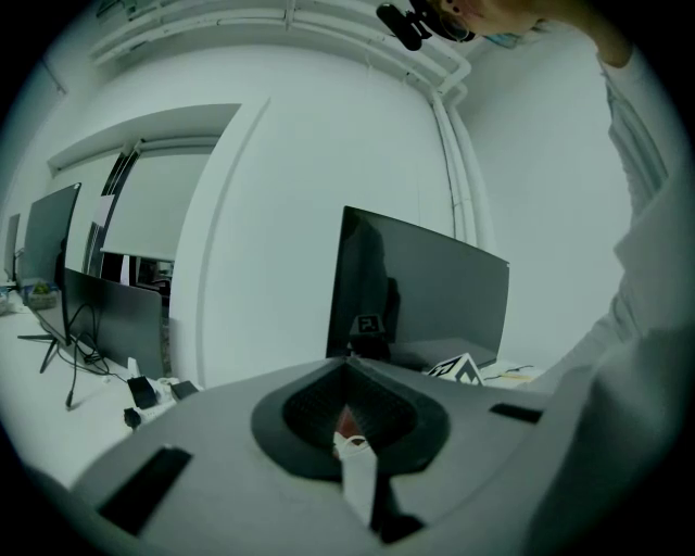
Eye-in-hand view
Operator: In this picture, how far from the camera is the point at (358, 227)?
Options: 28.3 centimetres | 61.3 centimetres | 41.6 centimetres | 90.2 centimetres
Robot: 28.3 centimetres
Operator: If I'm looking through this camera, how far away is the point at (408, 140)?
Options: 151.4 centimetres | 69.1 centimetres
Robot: 69.1 centimetres
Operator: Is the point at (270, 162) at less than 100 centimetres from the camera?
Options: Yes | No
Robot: Yes
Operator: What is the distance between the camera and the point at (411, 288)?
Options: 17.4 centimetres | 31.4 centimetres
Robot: 31.4 centimetres
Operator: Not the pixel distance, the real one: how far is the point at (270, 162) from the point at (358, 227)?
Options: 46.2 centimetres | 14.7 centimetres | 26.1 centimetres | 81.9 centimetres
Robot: 46.2 centimetres
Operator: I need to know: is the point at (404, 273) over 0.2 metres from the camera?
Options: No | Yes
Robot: Yes
